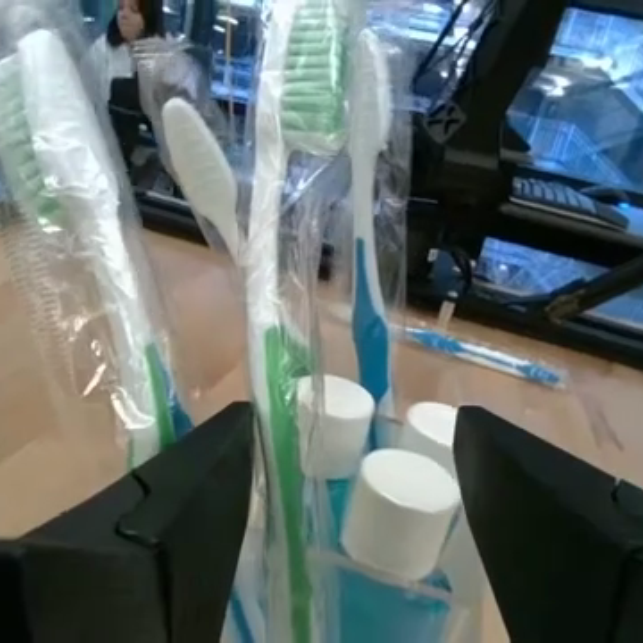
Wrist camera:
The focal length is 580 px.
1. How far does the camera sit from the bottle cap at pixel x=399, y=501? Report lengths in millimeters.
around 123 mm
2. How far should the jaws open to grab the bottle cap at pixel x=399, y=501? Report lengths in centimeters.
around 2.2 cm
